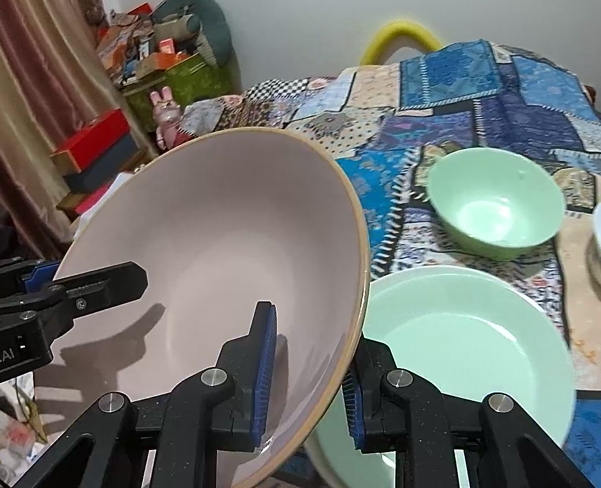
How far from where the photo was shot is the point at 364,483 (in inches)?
6.56

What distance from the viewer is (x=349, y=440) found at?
0.192m

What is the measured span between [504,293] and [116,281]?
0.257 metres

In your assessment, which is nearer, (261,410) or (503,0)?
(261,410)

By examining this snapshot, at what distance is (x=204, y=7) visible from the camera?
1.382 m

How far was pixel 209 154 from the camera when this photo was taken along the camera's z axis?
0.154m

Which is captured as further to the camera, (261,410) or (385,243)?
(385,243)

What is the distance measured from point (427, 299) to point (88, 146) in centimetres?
108.2

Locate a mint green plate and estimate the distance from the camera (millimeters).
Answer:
[468,351], 218 millimeters

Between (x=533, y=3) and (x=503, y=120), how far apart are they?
112.2 centimetres

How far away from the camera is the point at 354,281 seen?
0.092 meters

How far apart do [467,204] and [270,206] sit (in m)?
0.276

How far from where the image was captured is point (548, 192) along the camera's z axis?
272 millimetres

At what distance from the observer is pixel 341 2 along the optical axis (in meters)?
1.271

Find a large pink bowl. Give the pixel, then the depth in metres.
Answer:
(224, 242), 0.164 metres

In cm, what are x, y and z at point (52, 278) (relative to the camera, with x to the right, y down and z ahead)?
(-13.3, 2.0, 14.4)

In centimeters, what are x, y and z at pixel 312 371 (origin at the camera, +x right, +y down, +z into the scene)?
(0.4, 4.2, 10.6)

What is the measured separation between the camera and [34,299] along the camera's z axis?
0.314 feet

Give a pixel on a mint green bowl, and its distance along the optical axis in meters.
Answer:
(495,204), 0.327 meters

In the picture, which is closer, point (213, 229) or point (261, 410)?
point (261, 410)
